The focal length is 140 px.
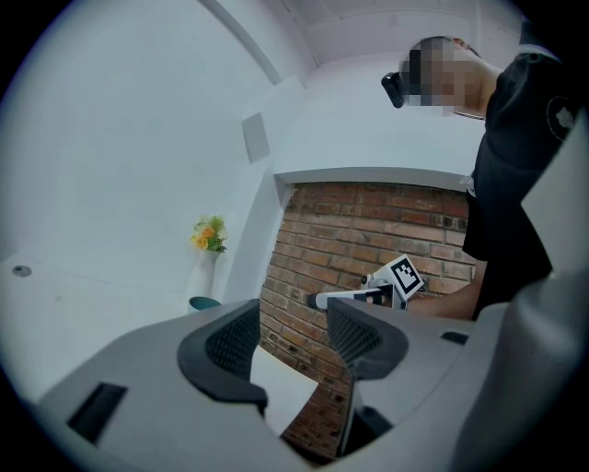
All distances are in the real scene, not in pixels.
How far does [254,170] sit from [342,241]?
534 mm

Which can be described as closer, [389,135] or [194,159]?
[389,135]

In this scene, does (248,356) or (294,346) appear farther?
(294,346)

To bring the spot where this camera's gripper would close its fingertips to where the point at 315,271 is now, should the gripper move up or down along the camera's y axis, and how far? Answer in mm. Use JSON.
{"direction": "down", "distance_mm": 96}

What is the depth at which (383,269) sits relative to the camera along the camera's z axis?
203mm

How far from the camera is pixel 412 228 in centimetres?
42.6

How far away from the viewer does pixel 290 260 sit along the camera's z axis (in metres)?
0.626

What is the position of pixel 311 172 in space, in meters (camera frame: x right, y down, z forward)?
(0.069, -0.263, 0.554)

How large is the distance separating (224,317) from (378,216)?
0.585m

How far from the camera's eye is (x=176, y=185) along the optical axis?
41.3 cm

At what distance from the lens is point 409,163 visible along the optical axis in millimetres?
351

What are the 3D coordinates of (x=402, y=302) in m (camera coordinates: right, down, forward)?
(0.162, 0.102, 0.167)

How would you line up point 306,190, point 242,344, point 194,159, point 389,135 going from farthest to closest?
point 306,190
point 194,159
point 389,135
point 242,344

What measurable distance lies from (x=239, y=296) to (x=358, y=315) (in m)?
0.617

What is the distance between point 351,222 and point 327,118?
1.695 feet

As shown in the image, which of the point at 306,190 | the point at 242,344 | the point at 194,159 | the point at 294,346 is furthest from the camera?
the point at 306,190

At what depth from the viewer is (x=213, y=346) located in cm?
4.5

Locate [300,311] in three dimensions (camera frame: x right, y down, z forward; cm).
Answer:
(2.2, 31.5, 53.3)

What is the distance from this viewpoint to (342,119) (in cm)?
50.8

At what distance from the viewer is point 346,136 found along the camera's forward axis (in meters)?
0.474

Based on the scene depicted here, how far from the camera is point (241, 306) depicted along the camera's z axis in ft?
0.249

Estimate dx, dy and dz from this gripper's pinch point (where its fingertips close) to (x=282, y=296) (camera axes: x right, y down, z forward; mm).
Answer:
(-66, 221, 480)

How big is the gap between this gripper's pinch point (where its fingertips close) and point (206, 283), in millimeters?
461

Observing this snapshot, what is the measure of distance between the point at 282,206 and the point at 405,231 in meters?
0.569

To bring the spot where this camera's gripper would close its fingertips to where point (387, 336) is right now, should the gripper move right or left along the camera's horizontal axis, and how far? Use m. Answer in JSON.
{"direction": "right", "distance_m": 0.030}

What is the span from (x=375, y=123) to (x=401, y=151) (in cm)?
18.4
